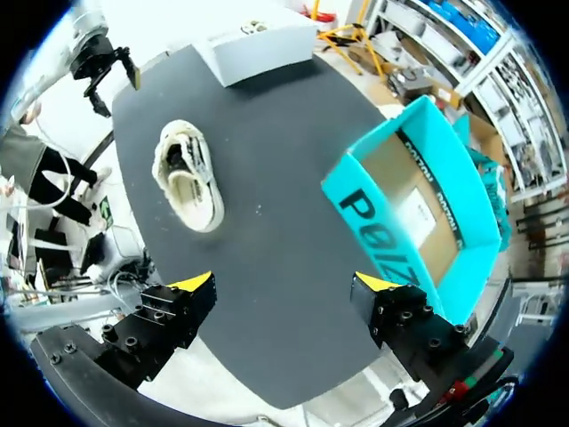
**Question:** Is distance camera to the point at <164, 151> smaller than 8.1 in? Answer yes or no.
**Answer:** no

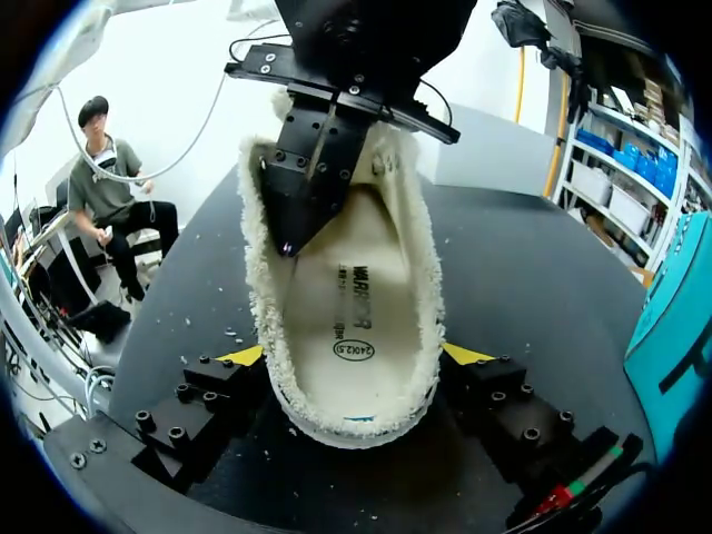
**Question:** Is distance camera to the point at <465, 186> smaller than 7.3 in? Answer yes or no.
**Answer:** no

